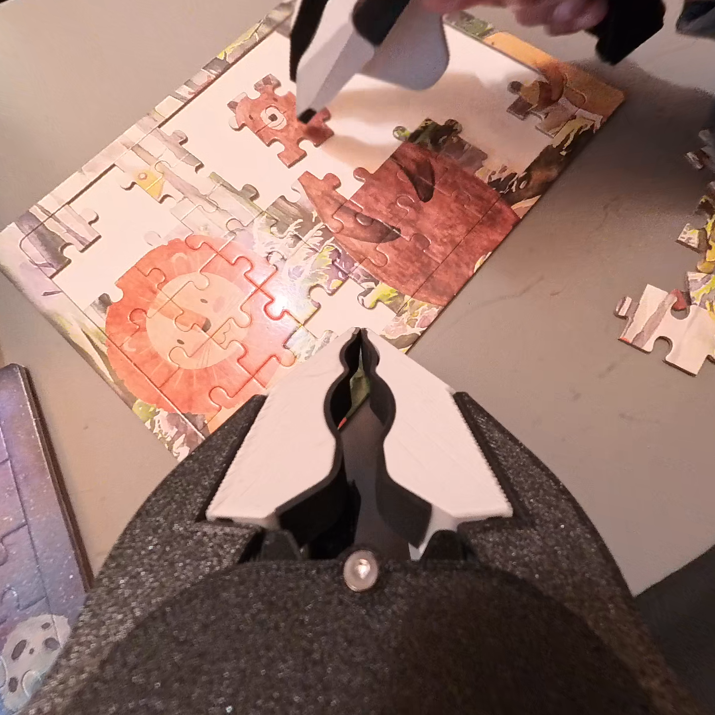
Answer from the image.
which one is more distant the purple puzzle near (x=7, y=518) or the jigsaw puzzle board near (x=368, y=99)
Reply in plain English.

Comparing the purple puzzle near (x=7, y=518) with the jigsaw puzzle board near (x=368, y=99), the object at greater depth is the jigsaw puzzle board.

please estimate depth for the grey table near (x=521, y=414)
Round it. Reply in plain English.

The distance between the lens and the grey table near (x=521, y=414) is 14 centimeters.

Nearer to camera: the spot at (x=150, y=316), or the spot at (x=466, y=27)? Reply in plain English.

Between the spot at (x=150, y=316) and the spot at (x=466, y=27), the one that comes first in depth is the spot at (x=150, y=316).

